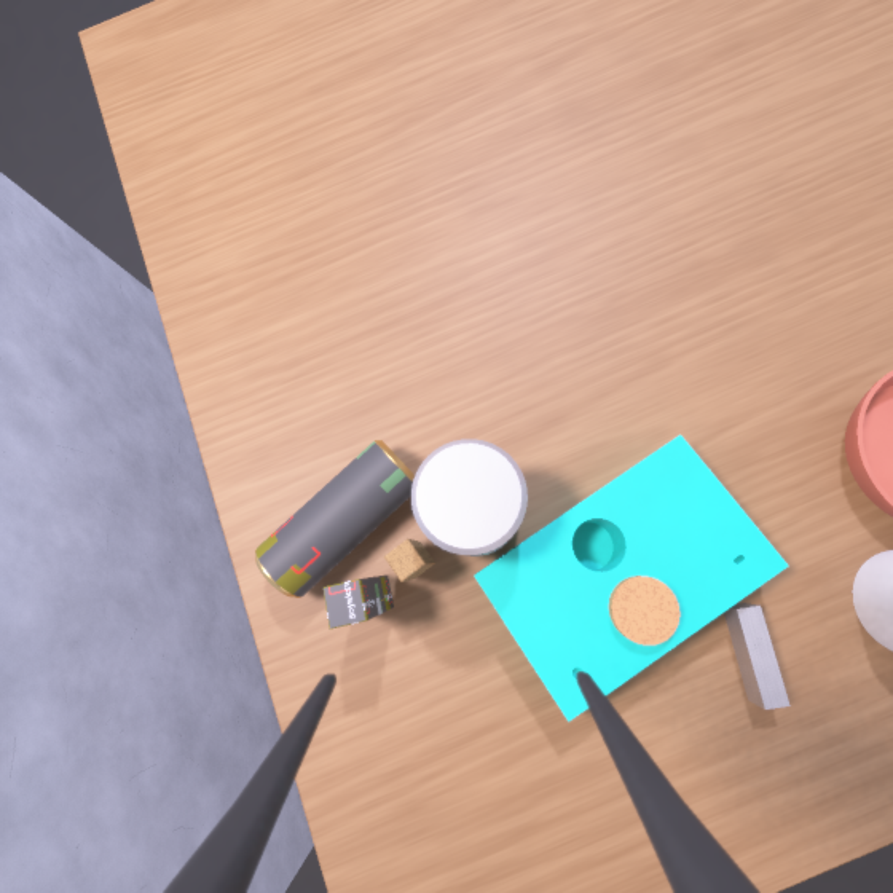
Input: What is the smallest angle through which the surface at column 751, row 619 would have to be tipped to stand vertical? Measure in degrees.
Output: around 90 degrees
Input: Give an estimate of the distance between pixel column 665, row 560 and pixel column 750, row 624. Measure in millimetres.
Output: around 79 mm
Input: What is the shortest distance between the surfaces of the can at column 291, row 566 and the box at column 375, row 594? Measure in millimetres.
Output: around 18 mm
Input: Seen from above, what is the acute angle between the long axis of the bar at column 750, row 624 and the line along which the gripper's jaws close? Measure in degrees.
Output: around 81 degrees
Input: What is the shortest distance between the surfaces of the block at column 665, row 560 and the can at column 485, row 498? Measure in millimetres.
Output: around 6 mm
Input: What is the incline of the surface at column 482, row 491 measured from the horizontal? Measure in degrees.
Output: around 0 degrees
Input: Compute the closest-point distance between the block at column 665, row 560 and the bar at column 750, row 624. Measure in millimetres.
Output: around 10 mm
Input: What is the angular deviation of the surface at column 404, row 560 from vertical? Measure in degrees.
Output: around 90 degrees
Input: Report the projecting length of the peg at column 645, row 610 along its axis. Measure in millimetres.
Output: around 10 mm
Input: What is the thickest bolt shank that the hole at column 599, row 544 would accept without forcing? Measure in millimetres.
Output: around 39 mm
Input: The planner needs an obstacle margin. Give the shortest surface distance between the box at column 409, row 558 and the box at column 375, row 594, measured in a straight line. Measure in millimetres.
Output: around 16 mm
